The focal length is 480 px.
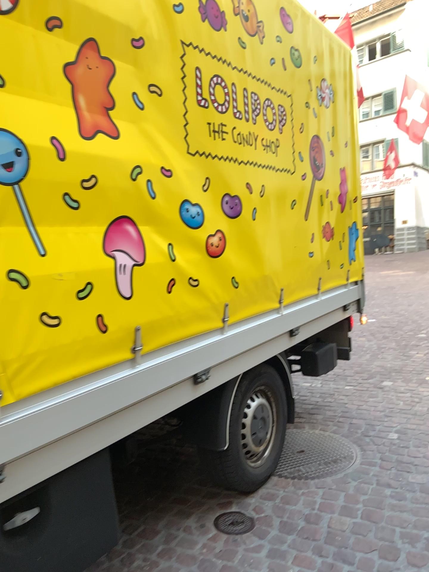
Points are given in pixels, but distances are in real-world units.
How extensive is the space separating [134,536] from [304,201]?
2044 mm

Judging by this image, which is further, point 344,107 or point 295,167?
point 344,107

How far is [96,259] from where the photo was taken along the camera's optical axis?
1.52m

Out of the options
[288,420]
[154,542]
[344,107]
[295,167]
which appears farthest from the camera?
[344,107]

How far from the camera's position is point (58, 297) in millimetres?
1395

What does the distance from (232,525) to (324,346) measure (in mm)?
1596

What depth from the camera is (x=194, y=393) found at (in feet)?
6.57

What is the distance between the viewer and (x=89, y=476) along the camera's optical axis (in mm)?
1573

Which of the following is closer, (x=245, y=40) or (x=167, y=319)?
(x=167, y=319)

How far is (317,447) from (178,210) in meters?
1.96

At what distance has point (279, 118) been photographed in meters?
2.63

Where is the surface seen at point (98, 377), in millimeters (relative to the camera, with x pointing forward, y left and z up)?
(1544, 378, -301)

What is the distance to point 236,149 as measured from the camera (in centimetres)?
225

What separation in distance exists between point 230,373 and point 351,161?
2.24 metres

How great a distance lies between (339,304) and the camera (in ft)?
11.7

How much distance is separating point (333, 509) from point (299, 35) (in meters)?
2.67

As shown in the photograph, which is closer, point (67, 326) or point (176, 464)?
point (67, 326)

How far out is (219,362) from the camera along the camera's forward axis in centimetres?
216

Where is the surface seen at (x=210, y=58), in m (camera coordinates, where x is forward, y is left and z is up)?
(2.07, 0.02, 0.98)

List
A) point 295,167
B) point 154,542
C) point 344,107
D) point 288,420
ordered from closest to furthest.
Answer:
point 154,542 → point 295,167 → point 288,420 → point 344,107

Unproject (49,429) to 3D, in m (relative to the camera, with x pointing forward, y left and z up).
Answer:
(1.37, 0.48, -0.42)

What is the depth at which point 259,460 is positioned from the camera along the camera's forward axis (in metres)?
2.58

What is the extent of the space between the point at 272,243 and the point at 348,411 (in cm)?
176
